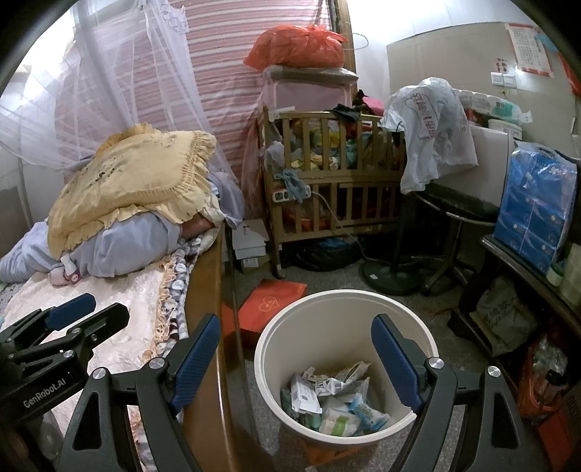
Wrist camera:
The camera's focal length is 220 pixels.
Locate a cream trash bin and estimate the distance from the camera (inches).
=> column 327, row 327, 16.2 inches
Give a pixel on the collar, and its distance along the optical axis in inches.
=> Not in frame
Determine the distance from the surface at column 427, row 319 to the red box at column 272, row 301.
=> 27.7 inches
